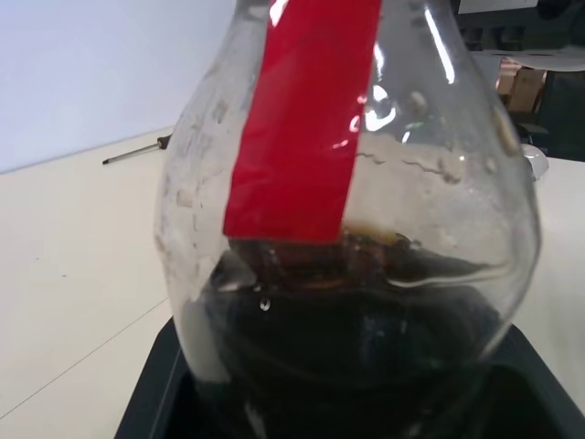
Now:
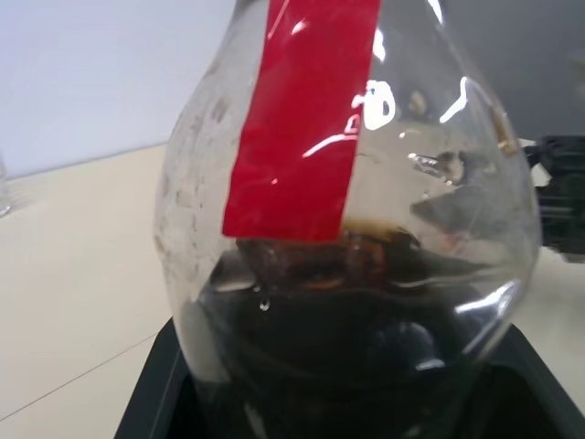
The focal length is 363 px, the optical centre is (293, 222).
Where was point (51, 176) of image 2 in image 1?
out of view
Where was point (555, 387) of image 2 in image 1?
on the gripper
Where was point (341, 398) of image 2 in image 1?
on the gripper
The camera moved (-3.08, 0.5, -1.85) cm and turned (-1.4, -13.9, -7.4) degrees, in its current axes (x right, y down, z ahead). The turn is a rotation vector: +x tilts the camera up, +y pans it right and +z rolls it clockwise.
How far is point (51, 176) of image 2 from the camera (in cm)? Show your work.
Same point in image 1: out of view, so can't triangulate
Depth by eye ~ 48.6 cm
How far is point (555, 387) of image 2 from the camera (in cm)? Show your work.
Same point in image 1: it moves with the camera, so can't triangulate
Depth by eye ~ 6.4 cm
